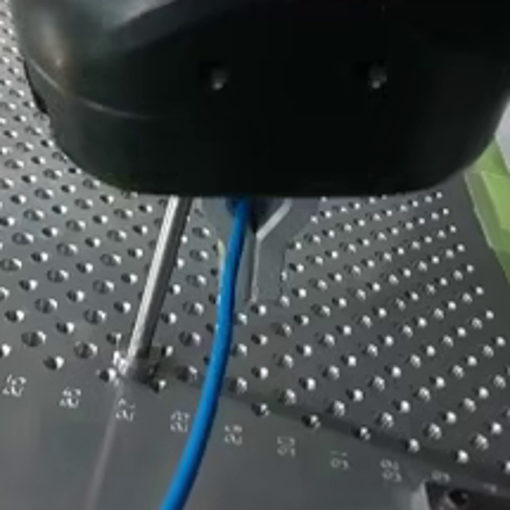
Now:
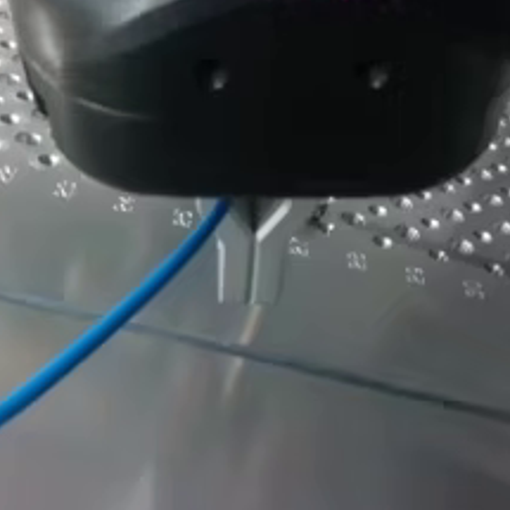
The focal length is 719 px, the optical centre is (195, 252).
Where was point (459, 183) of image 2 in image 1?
[297, 323]
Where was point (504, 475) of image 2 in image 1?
out of view
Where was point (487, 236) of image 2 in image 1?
[313, 383]
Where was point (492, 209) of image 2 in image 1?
[324, 351]
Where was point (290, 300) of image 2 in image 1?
[103, 475]
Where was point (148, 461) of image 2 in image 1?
out of view
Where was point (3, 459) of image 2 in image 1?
out of view
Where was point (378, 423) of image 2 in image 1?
out of view
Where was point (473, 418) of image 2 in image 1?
out of view
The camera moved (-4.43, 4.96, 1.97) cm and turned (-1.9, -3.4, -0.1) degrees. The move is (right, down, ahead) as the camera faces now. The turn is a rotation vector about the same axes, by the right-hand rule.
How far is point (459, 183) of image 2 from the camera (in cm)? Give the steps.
Match in image 1: (297, 323)
Lens distortion: small
Without the rotation = (297, 323) rotated by (1.9, 3.4, 0.1) degrees = (341, 300)
Shift in x = 341 - 459 = -118 px
Pixels from centre = 341 - 195 = 146 px
Depth = (focal length × move right - pixels from centre × move ahead) / shift = (719 × (-4.43) - 146 × 1.97) / (-118) = (-3185.17 - 287.62) / (-118) = -3472.79 / (-118) = 29.4 cm
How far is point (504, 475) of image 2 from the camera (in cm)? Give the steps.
Match in image 1: out of view, so can't triangulate
Depth ≈ 18.1 cm
